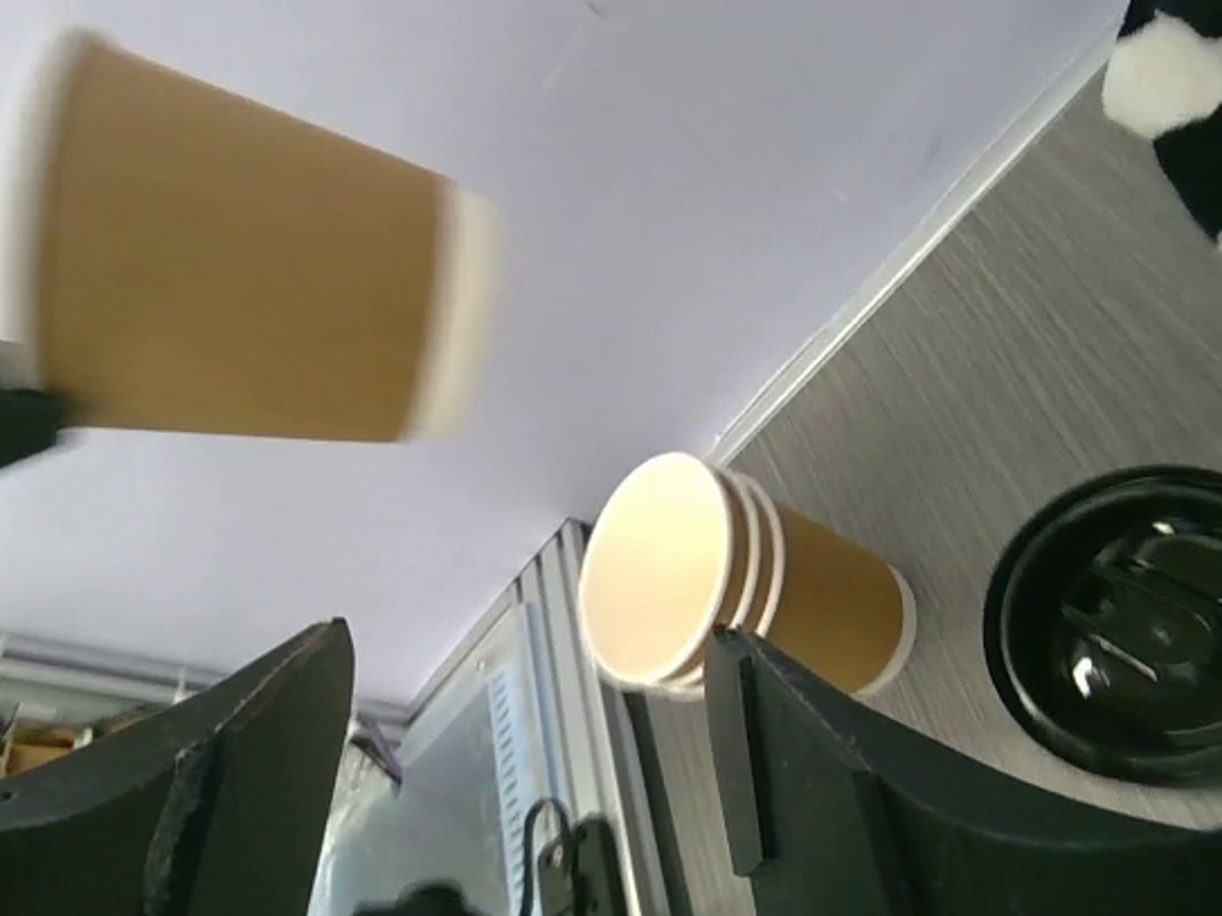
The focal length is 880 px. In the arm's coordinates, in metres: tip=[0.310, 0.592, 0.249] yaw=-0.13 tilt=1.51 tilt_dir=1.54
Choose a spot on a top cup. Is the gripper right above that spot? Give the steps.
Top cup: pixel (230, 268)
Going straight down, the gripper lands at: (1200, 839)
Offset right in the picture ≈ -0.014 m
Offset up in the picture ≈ 0.070 m
Picture right, in the arm's axes = (cos(yaw), sin(yaw)) = (cos(-0.13), sin(-0.13)) = (0.992, -0.130)
Picture up, in the arm's axes = (-sin(yaw), cos(yaw)) = (0.130, 0.992)
Move = offset right × picture right + offset up × picture up = -0.014 × (0.992, -0.130) + 0.070 × (0.130, 0.992) = (-0.005, 0.071) m
Target = tip + move = (0.310, 0.592) + (-0.005, 0.071) = (0.305, 0.663) m
Distance to move = √((-0.005)² + 0.071²) = 0.071 m
Lined up (within 0.02 m)? 0.071 ≥ 0.02, so no
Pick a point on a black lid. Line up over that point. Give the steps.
Black lid: pixel (1124, 597)
Going straight down, the gripper lands at: (1200, 839)
Offset right in the picture ≈ 0.018 m (measured in the arm's xy plane; from this camera angle, the point appears left of the landing spot)
Offset up in the picture ≈ 0.061 m
Picture right, in the arm's axes = (cos(yaw), sin(yaw)) = (cos(-0.13), sin(-0.13)) = (0.992, -0.130)
Picture up, in the arm's axes = (-sin(yaw), cos(yaw)) = (0.130, 0.992)
Move = offset right × picture right + offset up × picture up = 0.018 × (0.992, -0.130) + 0.061 × (0.130, 0.992) = (0.026, 0.058) m
Target = tip + move = (0.310, 0.592) + (0.026, 0.058) = (0.336, 0.650) m
Distance to move = √(0.026² + 0.058²) = 0.064 m
Lined up before the move (within 0.02 m)? 0.064 ≥ 0.02, so no
